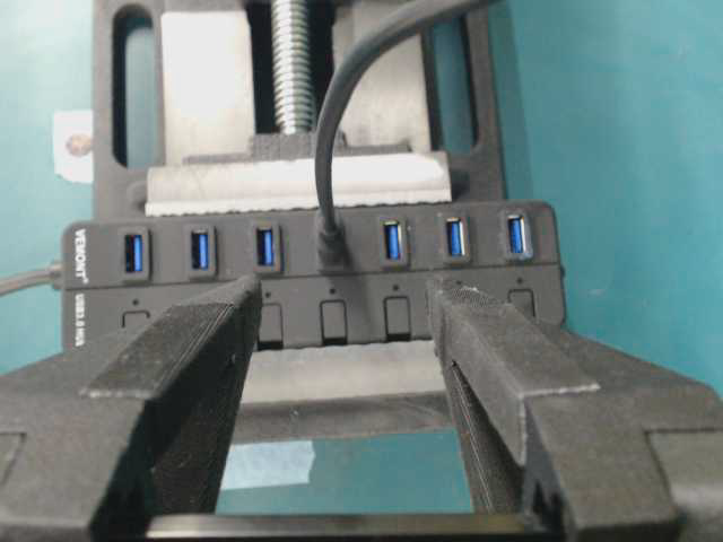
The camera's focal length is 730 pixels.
(1) Is the point at <393, 77> less than 50 centimetres out from the lens?
Solution: Yes.
(2) Find the fixed hub. Give the pixel, then the depth in centimetres.
Solution: <318, 272>, 24 centimetres
(3) Point to a USB plug, then give the depth in centimetres.
Solution: <331, 251>, 23 centimetres
(4) Camera-wise, the point at <238, 426> or the point at <225, 60>, which is closer? Reply in plain English.
Solution: The point at <238, 426> is closest.
